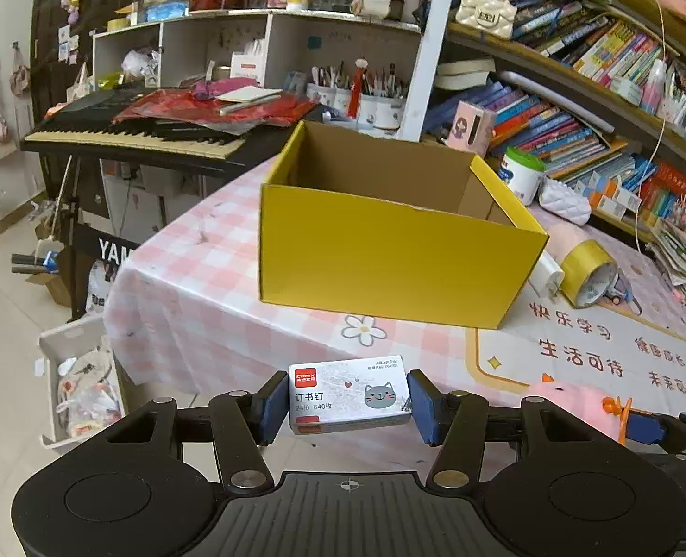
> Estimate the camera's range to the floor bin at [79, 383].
0.873 m.
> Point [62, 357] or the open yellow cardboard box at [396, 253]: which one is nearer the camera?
The open yellow cardboard box at [396, 253].
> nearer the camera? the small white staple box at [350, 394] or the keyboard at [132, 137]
The small white staple box.
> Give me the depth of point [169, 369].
0.425 m.
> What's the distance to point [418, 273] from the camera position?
0.294 m.
